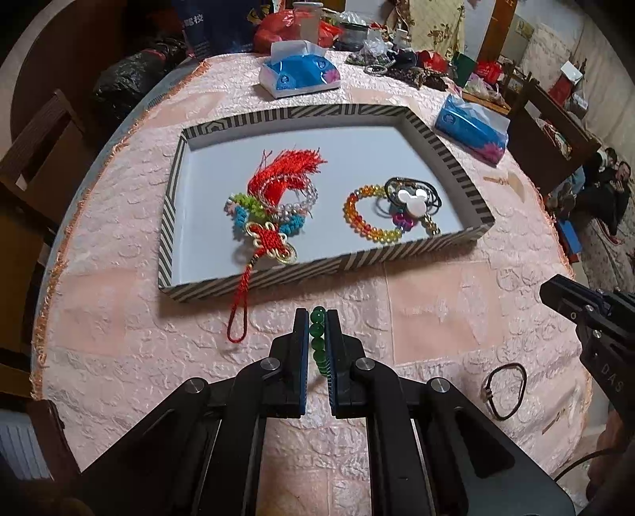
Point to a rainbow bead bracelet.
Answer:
[367,218]

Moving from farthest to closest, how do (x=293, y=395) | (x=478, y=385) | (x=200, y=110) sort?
(x=200, y=110)
(x=478, y=385)
(x=293, y=395)

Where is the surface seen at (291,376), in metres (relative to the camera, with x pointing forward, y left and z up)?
(0.077, 0.008, -0.039)

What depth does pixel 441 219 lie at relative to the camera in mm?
248

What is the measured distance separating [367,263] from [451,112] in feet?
1.052

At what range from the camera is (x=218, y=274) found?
0.209 metres

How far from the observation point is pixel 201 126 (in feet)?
0.857

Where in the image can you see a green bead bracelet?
[318, 341]

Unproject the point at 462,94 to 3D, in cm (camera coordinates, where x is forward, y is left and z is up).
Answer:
(128.6, -112.8, 126.1)

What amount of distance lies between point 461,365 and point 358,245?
0.498 ft

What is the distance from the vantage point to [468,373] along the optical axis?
0.175m

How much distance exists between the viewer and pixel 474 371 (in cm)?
17.5

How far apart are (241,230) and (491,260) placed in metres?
0.277

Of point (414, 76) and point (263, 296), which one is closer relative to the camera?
point (263, 296)

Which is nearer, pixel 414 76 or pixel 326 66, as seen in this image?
pixel 326 66

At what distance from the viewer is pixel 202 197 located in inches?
9.70

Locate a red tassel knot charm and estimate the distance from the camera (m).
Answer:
(274, 206), 0.219 m

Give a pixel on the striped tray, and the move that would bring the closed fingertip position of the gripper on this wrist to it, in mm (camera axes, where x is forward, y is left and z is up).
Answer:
(167,222), offset (64, 135, 69)

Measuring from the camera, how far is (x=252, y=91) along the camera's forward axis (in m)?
0.372

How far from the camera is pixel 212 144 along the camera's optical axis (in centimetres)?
28.7

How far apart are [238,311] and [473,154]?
1.382 ft
